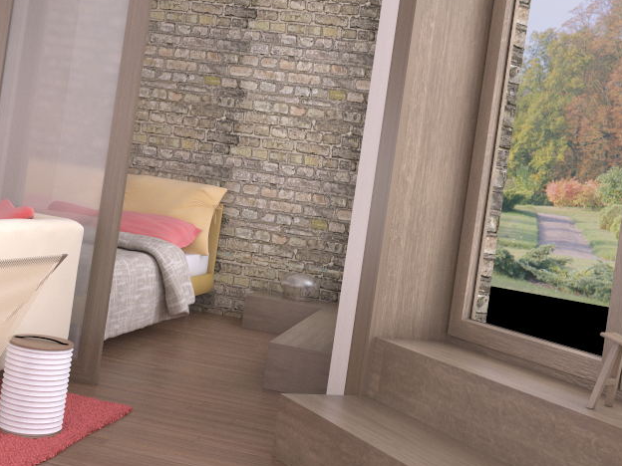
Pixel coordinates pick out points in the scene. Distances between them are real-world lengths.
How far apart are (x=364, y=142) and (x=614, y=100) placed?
1067 millimetres

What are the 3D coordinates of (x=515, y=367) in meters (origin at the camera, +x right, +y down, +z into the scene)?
(0.76, 0.50, 3.38)

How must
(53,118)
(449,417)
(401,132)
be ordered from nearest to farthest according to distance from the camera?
(449,417), (401,132), (53,118)

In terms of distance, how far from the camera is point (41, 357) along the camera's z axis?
311 cm

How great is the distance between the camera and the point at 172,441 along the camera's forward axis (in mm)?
3403

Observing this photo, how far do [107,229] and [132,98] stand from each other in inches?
24.5

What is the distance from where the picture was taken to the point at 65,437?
3196 mm

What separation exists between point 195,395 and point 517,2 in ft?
7.45

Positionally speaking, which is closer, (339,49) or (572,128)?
(572,128)

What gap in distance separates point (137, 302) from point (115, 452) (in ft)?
6.54

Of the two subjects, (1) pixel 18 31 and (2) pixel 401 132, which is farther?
(1) pixel 18 31

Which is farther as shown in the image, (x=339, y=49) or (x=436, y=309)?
(x=339, y=49)

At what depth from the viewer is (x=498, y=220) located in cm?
361

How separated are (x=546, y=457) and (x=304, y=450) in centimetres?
87

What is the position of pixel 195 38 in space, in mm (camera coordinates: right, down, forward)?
(-913, -1547, 6907)

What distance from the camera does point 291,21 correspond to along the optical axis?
6.78 meters

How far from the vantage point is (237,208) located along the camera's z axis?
687cm

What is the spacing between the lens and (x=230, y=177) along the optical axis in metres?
6.88

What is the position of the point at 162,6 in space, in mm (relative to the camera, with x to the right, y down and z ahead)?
(-1185, -1818, 6946)

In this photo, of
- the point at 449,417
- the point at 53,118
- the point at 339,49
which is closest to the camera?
the point at 449,417

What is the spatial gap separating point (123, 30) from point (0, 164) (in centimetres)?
88

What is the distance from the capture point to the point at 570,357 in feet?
10.5

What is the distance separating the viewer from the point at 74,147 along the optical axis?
4.09 m
